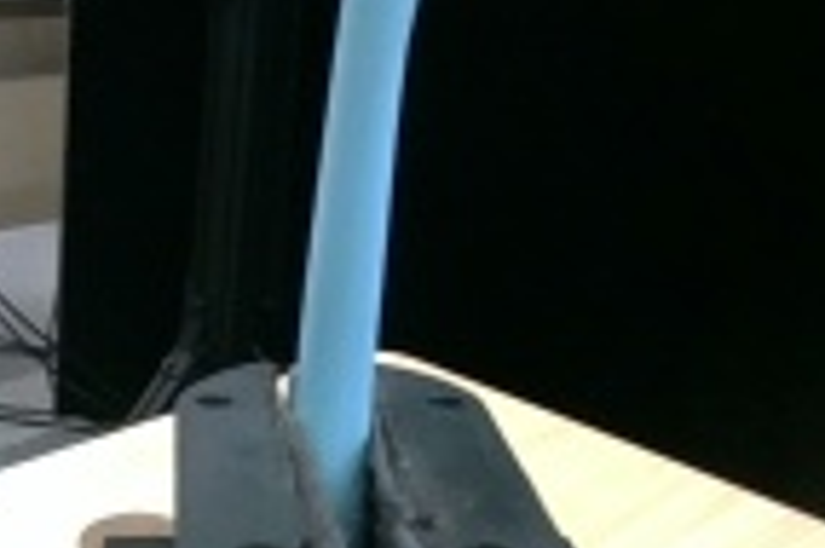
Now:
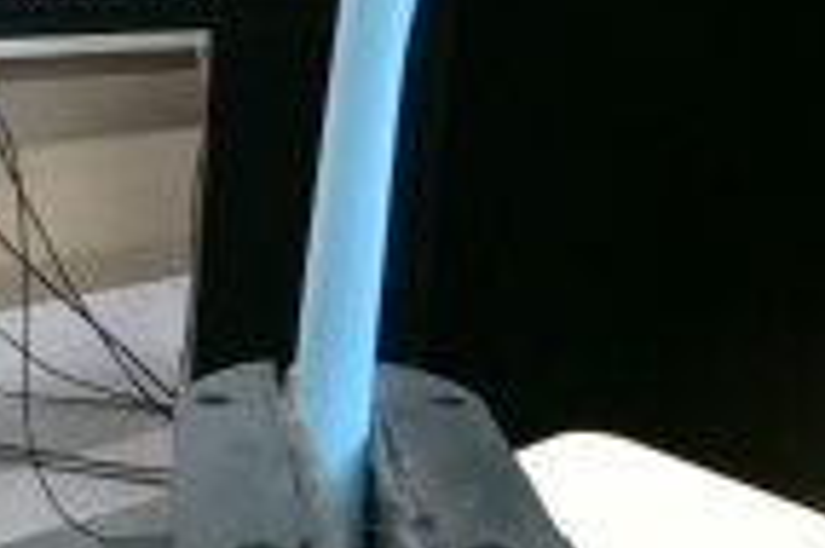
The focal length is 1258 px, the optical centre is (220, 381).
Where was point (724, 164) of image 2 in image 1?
[550, 113]
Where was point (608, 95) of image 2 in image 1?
[447, 46]
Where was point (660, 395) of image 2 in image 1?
[495, 330]
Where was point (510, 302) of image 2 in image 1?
hidden
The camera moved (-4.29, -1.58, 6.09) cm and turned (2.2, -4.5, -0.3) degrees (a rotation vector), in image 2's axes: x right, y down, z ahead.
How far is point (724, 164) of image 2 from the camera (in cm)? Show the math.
Same point in image 1: (550, 113)
Lens distortion: small
Without the rotation = (550, 113) rotated by (-2.2, 4.5, 0.3) degrees = (656, 159)
Parallax in x = 656 − 724 = -68 px
Pixels from centre = 656 − 220 = 436 px
Depth = (focal length × move right − pixels from centre × move ahead) / parallax = (1258 × (-4.29) − 436 × 6.09) / (-68) = (-5396.82 − 2655.24) / (-68) = -8052.06 / (-68) = 118.4 cm
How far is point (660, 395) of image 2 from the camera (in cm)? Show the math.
Same point in image 1: (495, 330)
Lens distortion: small
Without the rotation = (495, 330) rotated by (-2.2, 4.5, 0.3) degrees = (600, 380)
Parallax in x = 600 − 660 = -60 px
Pixels from centre = 600 − 220 = 380 px
Depth = (focal length × move right − pixels from centre × move ahead) / parallax = (1258 × (-4.29) − 380 × 6.09) / (-60) = (-5396.82 − 2314.2) / (-60) = -7711.02 / (-60) = 128.5 cm
